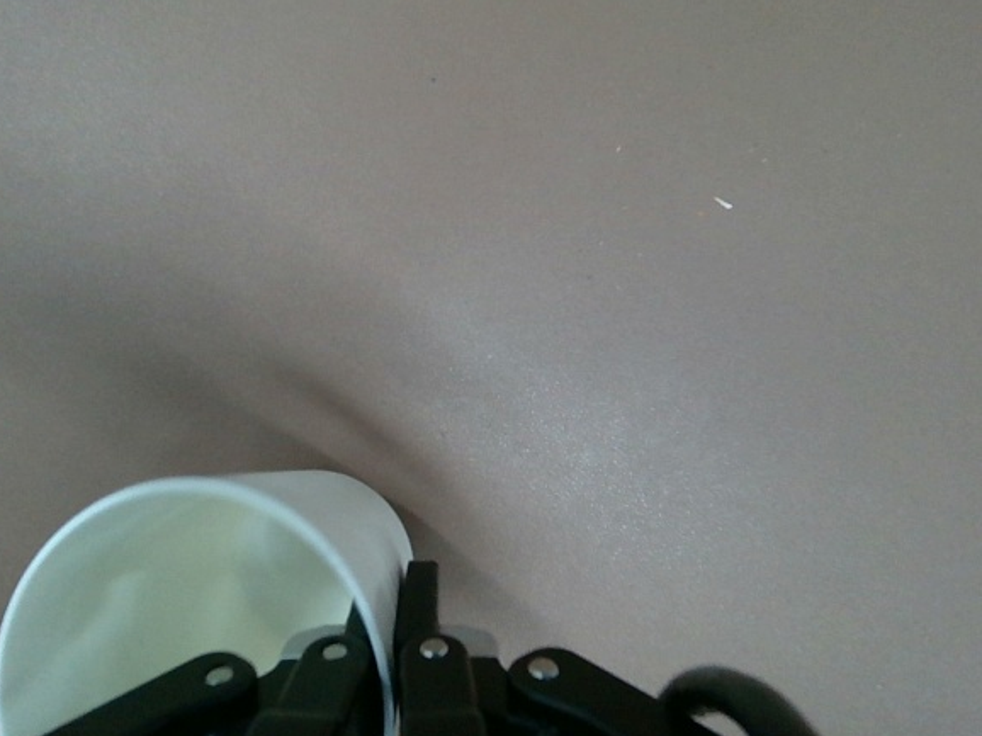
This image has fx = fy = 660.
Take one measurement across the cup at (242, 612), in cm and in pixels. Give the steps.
Physical span ≈ 7.8 cm
Edge pixels: (6, 612), (395, 613)
Span in pixels = √((395 - 6)² + (613 - 612)²) = 389 px
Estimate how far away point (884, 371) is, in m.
0.213
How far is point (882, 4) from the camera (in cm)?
22.0
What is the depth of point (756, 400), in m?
0.211
